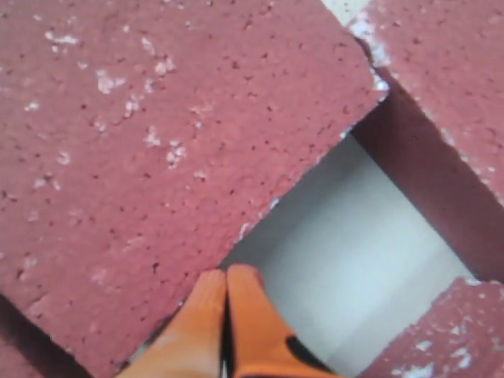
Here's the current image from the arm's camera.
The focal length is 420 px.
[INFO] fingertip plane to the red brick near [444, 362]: 1.2 centimetres
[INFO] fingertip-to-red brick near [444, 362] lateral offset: right: 7.4 centimetres
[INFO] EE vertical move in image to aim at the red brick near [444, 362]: down
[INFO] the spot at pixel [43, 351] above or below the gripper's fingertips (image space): below
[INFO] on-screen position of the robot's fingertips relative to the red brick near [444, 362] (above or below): above
